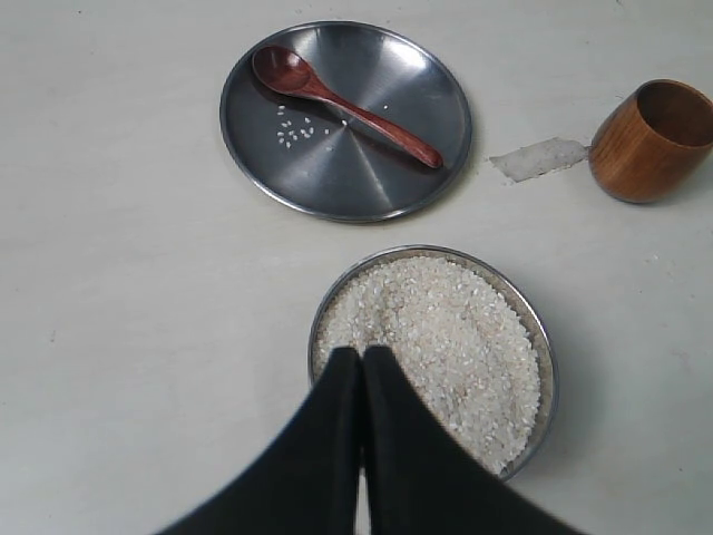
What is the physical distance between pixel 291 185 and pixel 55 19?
0.254m

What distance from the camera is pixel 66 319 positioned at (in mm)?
347

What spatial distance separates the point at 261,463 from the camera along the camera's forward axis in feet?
0.241

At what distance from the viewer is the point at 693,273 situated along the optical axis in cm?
42.9

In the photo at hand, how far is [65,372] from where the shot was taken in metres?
0.332

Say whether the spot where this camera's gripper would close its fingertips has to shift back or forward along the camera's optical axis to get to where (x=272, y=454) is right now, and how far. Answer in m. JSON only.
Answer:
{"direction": "back", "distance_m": 0.044}

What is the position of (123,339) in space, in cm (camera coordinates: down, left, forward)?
(6.1, 14.5, 34.6)

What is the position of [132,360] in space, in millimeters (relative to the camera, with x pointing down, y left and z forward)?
(73, 137, 340)

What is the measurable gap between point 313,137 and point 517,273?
0.190 metres

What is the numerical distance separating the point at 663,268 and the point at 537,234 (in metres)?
0.100

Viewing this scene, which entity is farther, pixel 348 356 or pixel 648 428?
pixel 648 428

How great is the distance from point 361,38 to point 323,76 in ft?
0.174

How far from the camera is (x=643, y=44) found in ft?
1.819

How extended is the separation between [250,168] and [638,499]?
1.108 feet

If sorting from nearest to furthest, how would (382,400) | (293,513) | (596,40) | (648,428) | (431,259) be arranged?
1. (293,513)
2. (382,400)
3. (431,259)
4. (648,428)
5. (596,40)

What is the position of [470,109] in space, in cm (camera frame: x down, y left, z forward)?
(-11.6, -10.1, 48.2)

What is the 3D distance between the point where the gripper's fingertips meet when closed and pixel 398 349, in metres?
0.201

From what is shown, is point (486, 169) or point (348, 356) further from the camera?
point (486, 169)

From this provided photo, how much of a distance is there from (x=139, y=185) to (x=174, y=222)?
40mm

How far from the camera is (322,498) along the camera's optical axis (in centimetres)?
6.4

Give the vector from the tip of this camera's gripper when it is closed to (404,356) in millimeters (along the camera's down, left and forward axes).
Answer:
(34, -27, 197)

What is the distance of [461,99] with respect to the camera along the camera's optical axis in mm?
464

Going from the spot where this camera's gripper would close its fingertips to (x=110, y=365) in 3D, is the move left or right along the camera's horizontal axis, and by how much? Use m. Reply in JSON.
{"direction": "left", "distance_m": 0.150}

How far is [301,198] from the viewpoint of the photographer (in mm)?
405

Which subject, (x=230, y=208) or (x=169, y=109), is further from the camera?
(x=169, y=109)

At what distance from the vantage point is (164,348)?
34.6cm

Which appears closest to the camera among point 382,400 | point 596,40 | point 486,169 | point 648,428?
point 382,400
